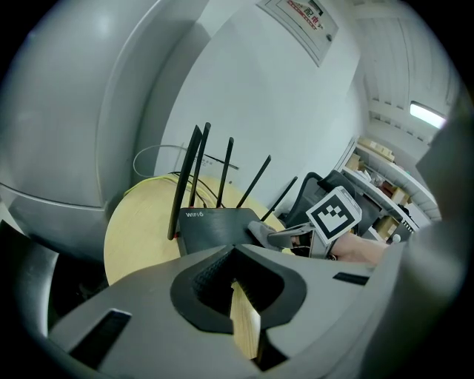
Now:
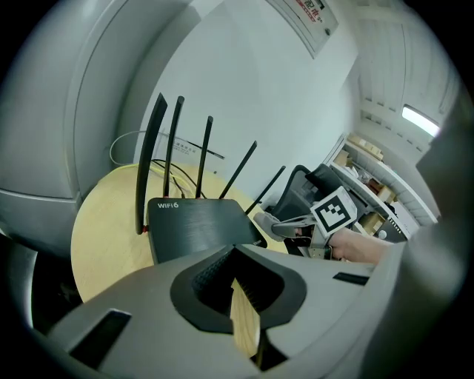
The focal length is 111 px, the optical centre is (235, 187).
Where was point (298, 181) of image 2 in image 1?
[311, 188]
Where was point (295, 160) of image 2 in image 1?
[307, 167]
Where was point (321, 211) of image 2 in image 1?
moved
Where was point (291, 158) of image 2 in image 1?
[303, 166]
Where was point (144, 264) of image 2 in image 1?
hidden
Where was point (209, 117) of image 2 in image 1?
[231, 138]
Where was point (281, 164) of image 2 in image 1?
[294, 175]
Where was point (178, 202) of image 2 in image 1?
[203, 211]
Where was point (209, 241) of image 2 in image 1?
hidden
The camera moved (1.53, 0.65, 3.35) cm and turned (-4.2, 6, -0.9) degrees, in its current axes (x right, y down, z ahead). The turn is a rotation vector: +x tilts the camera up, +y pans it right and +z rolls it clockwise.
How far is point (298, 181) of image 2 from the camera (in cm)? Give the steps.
In image 1: (311, 188)
Lens distortion: too large to triangulate
Depth by eye ≈ 79.8 cm
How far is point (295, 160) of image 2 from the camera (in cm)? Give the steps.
In image 1: (307, 167)
Lens distortion: too large to triangulate
Depth by eye ≈ 83.6 cm
